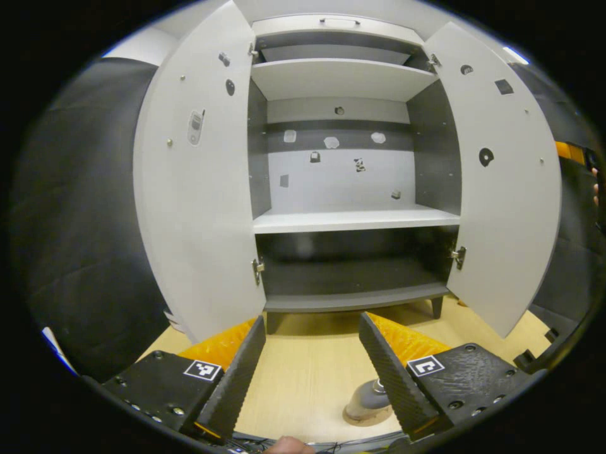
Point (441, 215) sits 15.1 inches from the camera.
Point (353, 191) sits 24.3 inches from the camera.
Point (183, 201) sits 6.8 inches from the camera.
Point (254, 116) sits 17.1 inches from the camera.
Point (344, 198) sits 24.6 inches from the camera.
